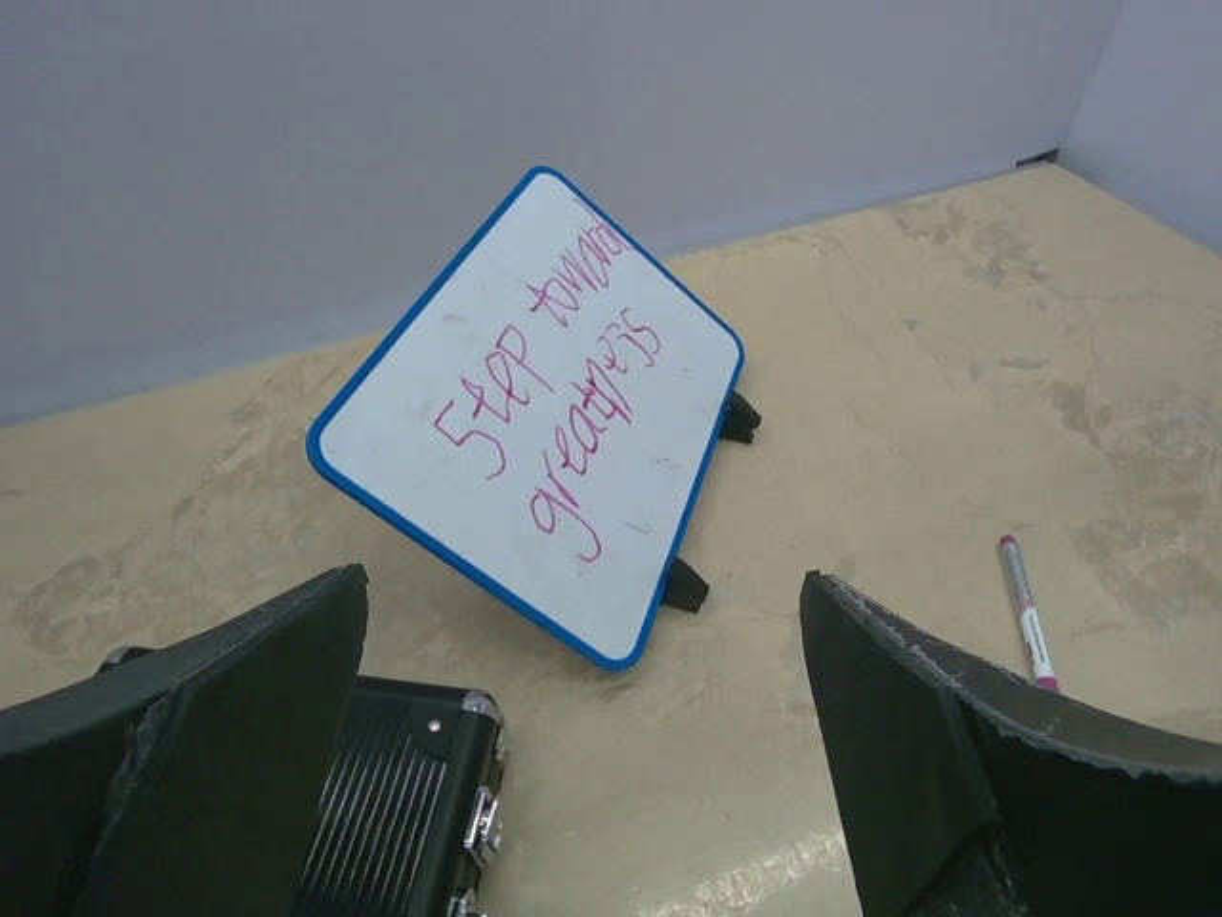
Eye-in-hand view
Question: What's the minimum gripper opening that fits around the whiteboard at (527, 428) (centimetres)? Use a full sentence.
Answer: The width across the whiteboard at (527, 428) works out to 20.7 cm.

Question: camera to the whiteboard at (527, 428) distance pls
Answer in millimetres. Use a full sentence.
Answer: The camera sees the whiteboard at (527, 428) at a depth of 427 mm.

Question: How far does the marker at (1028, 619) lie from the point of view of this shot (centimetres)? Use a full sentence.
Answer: Seen from the camera, the marker at (1028, 619) lies at a depth of 44.4 cm.

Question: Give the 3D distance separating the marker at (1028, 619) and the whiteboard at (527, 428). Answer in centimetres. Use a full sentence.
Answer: From the marker at (1028, 619) to the whiteboard at (527, 428) it is 32.0 cm.

